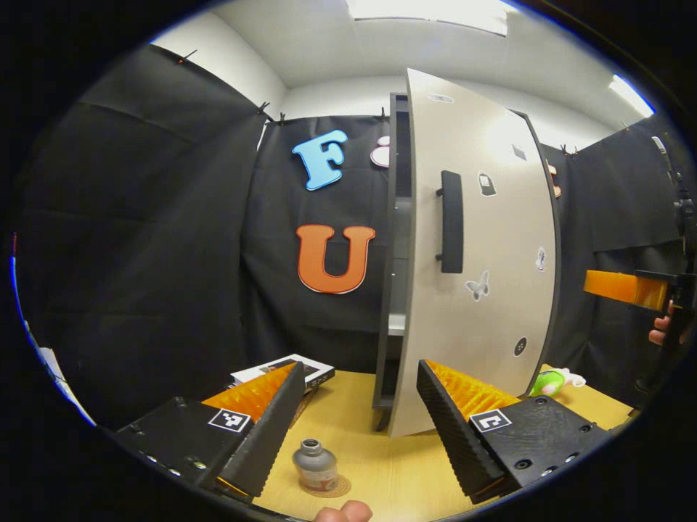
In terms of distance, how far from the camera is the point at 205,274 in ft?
2.46

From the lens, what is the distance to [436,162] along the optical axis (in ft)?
0.88

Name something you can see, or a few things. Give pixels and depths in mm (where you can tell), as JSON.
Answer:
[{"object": "book", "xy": [317, 371], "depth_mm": 569}, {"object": "wooden bench", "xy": [377, 464]}, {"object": "coaster", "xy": [334, 487]}, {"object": "bottle", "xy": [315, 465]}, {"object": "cabinet door", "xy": [478, 261], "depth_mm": 280}]

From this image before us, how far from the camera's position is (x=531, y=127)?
1.132 feet

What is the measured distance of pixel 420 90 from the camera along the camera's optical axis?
0.896 feet

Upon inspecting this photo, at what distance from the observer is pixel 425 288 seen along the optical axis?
25.8cm

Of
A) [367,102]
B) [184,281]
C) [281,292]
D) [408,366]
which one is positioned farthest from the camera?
[367,102]

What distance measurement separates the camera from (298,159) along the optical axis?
0.97 metres

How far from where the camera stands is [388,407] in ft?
1.26

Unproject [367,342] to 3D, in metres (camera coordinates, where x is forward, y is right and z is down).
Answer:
(0.800, 0.066, 0.339)

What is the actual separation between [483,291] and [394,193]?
0.25 meters

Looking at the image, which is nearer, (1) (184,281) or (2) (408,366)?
(2) (408,366)

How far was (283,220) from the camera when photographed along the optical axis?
0.92 meters

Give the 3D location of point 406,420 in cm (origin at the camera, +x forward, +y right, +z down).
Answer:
(25.3, 7.7, 26.3)

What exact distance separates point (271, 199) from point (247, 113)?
0.54 metres

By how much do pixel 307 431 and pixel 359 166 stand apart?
1087 millimetres

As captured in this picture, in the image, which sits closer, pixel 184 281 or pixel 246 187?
pixel 184 281

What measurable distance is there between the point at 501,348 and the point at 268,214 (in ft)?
3.06
